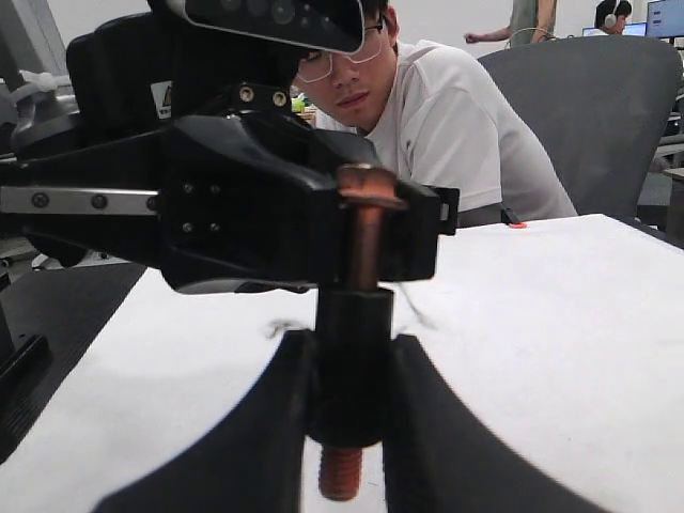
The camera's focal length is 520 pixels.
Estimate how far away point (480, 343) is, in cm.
40.6
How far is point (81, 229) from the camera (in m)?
0.15
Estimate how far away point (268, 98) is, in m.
0.18
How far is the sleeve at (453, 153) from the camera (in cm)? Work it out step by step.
True span ≈ 16.4 cm
Opposite edges: (438, 92), (467, 210)
Span in pixels = sqrt((467 - 438)^2 + (210 - 92)^2) = 122 px
Depth = focal length * true span / span in pixels = 520 * 16.4 / 122 = 69.9 cm
